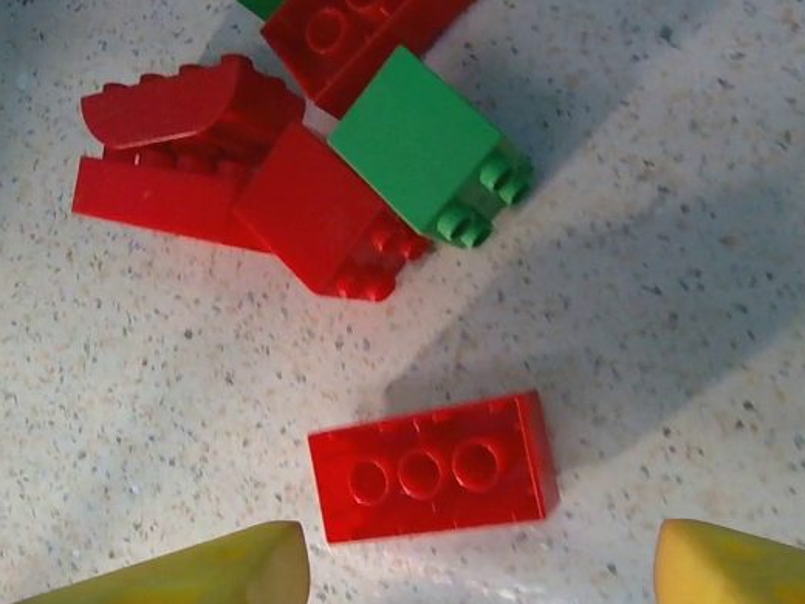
Query: Treated as a south-up map, would the green lego @ <443, 166> lie to the south of the red lego @ <460, 466>?
Result: Yes
Query: Would a line sliding down from the top of the photo reach the green lego @ <443, 166> before the red lego @ <460, 466>?
Result: Yes
